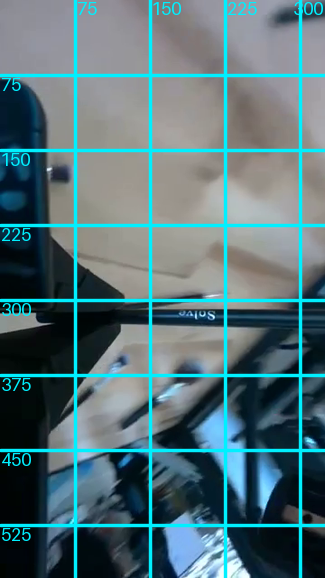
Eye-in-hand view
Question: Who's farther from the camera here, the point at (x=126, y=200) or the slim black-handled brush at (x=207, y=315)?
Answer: The point at (x=126, y=200)

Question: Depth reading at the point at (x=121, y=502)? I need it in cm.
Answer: Approximately 68.5 cm

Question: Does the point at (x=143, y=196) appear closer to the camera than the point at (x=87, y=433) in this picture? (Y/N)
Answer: Y

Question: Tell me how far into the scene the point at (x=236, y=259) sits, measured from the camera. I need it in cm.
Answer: Approximately 28.4 cm

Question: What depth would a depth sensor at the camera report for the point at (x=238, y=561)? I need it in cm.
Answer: Approximately 47.4 cm

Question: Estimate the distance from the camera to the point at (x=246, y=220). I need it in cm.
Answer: Approximately 24.9 cm

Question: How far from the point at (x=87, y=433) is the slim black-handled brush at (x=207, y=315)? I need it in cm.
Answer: Approximately 37.3 cm

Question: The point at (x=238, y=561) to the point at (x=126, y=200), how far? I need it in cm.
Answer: Approximately 59.8 cm

